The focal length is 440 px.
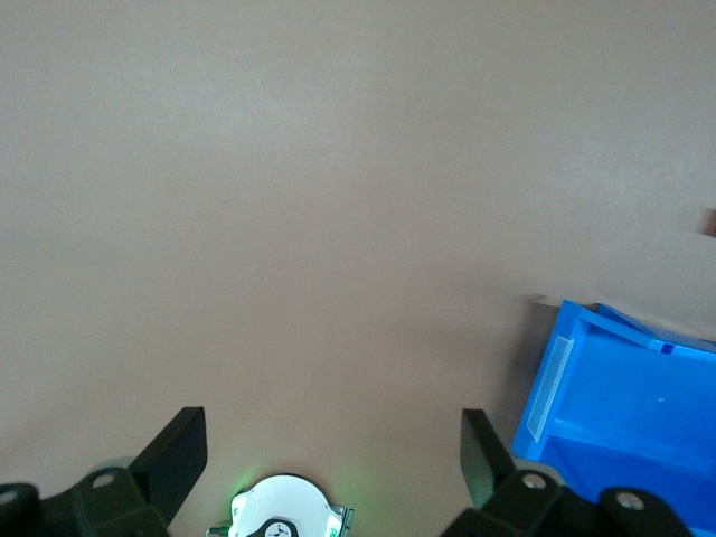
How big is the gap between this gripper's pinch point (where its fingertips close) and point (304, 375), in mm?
526

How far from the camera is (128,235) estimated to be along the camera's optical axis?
2.128 feet

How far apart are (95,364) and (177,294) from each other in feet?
0.62

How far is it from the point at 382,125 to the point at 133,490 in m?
0.56

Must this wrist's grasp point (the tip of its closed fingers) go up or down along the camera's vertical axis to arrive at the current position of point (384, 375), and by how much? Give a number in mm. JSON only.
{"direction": "down", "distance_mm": 94}

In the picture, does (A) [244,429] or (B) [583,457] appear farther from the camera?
(A) [244,429]

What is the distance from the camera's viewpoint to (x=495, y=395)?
659mm

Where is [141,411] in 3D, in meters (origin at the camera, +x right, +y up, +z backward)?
(-0.362, -0.227, -0.708)

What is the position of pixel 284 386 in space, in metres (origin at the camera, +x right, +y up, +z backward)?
(-0.121, -0.178, -0.682)

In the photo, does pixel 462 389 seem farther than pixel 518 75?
Yes

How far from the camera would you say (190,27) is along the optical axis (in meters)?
0.58

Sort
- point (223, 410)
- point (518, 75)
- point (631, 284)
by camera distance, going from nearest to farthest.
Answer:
point (518, 75)
point (631, 284)
point (223, 410)

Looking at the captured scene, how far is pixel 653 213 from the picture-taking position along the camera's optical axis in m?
0.59

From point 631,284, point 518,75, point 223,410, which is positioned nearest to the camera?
point 518,75

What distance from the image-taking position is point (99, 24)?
1.939 ft

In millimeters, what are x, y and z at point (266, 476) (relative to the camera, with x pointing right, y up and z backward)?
(-157, -337, -717)

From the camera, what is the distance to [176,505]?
0.13 m

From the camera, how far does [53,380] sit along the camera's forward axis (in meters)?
0.71

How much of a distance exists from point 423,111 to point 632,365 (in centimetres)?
46.9

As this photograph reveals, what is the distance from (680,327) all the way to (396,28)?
22.70 inches

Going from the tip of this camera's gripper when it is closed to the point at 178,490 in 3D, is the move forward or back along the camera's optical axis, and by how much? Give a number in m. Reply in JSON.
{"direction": "back", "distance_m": 0.033}

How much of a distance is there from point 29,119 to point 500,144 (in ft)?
2.21

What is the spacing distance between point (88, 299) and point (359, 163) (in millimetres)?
471

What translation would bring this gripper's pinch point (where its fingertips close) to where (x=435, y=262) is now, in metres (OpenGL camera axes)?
(0.118, 0.078, -0.462)

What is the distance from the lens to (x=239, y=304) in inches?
25.97

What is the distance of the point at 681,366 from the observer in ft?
2.02

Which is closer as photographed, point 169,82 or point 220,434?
point 169,82
